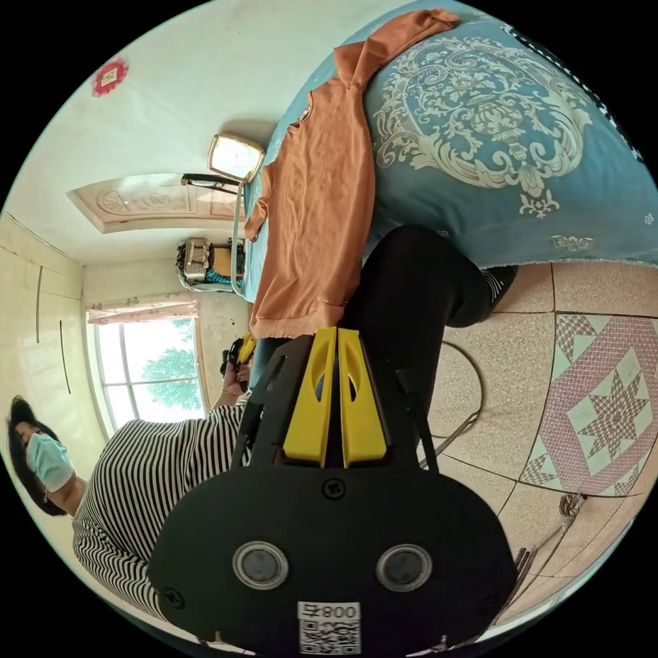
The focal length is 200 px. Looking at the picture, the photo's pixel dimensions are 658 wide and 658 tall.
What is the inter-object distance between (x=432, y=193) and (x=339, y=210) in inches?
8.92

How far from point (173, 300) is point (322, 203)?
3.799 m

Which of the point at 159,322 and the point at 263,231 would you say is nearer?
the point at 263,231

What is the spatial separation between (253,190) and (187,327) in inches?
122.67

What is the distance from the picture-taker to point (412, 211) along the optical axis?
295 mm

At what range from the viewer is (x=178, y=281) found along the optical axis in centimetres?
305.7

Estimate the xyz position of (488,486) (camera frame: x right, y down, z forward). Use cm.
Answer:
(79.5, 78.4, 58.6)

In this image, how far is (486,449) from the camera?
64.0 centimetres

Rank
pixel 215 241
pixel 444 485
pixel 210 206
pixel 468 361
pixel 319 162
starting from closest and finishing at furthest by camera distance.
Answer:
pixel 444 485, pixel 319 162, pixel 468 361, pixel 210 206, pixel 215 241

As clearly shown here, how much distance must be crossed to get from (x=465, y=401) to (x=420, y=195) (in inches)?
35.17

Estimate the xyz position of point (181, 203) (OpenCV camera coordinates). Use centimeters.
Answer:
(-176.9, -150.9, 172.2)

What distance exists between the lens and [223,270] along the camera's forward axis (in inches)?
112.39

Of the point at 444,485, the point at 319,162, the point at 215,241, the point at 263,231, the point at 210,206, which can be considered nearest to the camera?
the point at 444,485

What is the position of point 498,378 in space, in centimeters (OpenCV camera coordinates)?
(71.1, 20.0, 63.3)

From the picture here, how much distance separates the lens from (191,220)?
2.148 m

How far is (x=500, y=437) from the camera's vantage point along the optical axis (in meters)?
0.594

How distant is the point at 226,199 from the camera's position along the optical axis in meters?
1.862

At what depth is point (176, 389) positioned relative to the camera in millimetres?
3255

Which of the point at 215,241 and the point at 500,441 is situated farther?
the point at 215,241

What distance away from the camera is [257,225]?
1.046 meters

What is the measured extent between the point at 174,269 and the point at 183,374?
202.5 cm

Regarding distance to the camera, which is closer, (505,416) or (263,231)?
(505,416)

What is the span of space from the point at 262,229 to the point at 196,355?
3382mm
